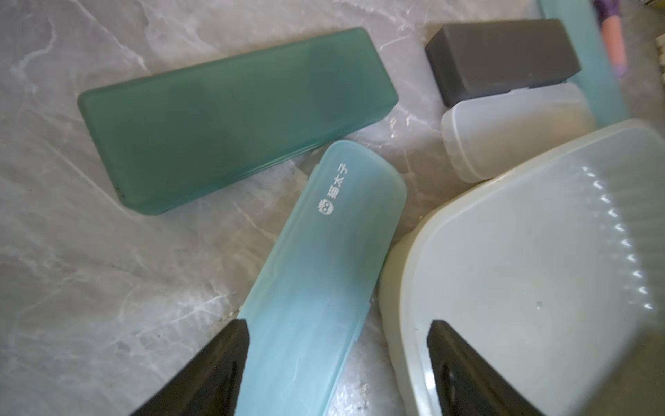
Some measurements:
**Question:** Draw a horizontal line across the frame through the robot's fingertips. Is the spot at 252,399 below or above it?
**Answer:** Below.

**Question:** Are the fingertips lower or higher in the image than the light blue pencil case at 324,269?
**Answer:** Lower.

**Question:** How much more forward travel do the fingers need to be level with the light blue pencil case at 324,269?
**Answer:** ~5.4cm.

